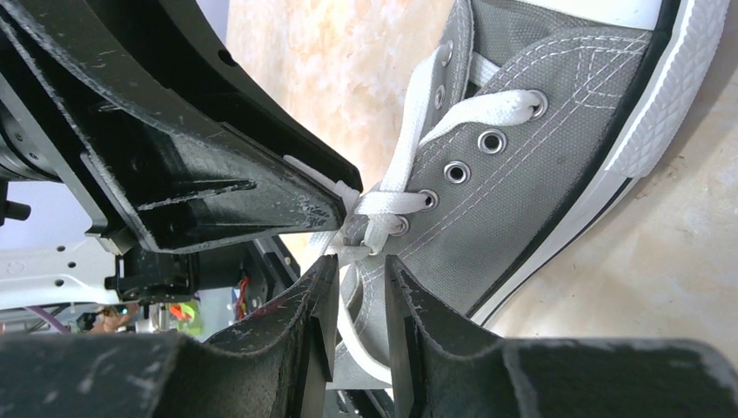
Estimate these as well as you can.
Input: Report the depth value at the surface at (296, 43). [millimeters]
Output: That's 368 mm.
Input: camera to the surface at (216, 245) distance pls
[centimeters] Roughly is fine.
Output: I'd say 16 cm.
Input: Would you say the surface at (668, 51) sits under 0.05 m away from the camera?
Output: nope
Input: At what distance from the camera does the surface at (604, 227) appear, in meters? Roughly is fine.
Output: 0.14 m, roughly.
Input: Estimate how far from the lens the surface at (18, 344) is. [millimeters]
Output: The camera is 33 mm from the surface at (18, 344).
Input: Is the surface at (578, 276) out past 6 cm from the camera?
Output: yep
